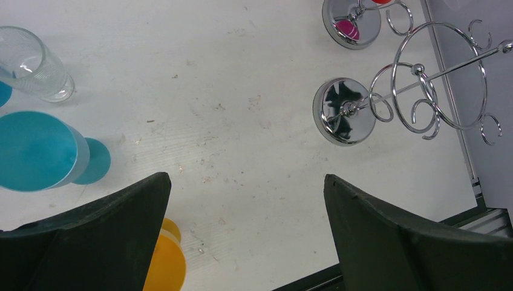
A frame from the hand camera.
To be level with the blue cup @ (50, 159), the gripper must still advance 0.111 m.
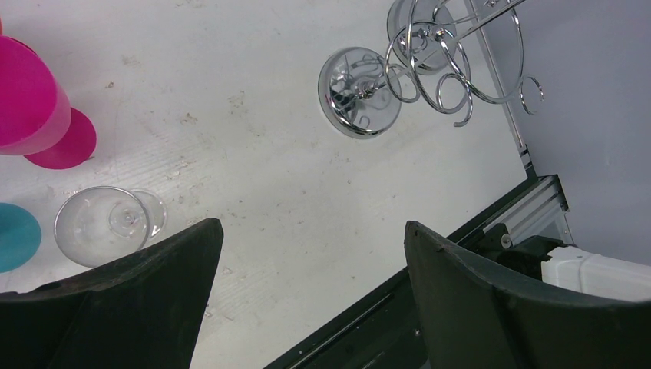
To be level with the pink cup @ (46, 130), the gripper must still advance 0.107 m.
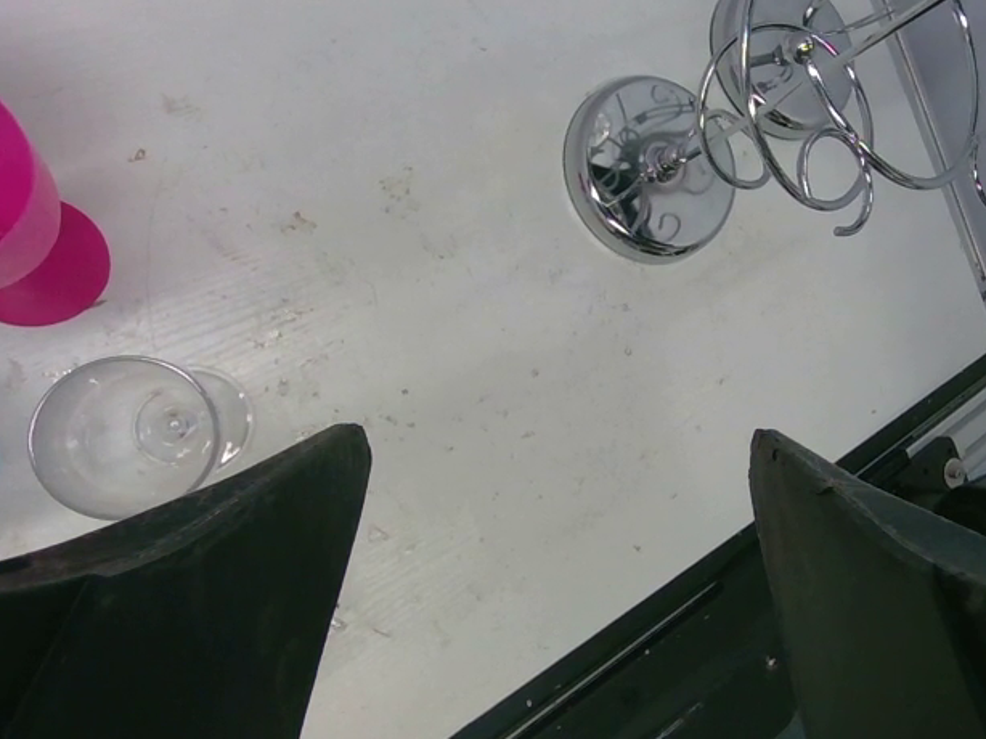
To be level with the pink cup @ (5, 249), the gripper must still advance 0.110 m.
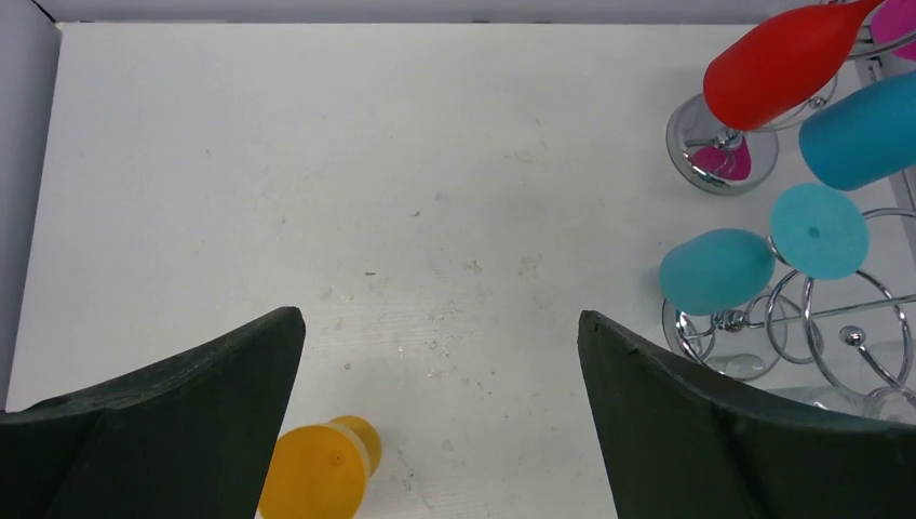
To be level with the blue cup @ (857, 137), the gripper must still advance 0.248 m.
